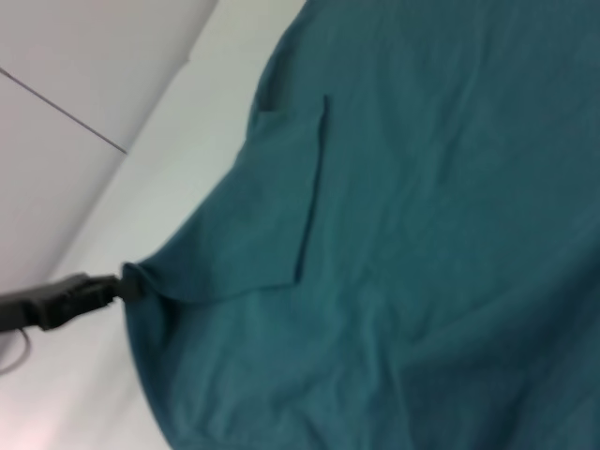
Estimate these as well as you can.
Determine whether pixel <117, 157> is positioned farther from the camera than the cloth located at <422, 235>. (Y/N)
Y

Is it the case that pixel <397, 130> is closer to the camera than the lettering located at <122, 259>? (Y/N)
I can't tell, because I don't see any lettering.

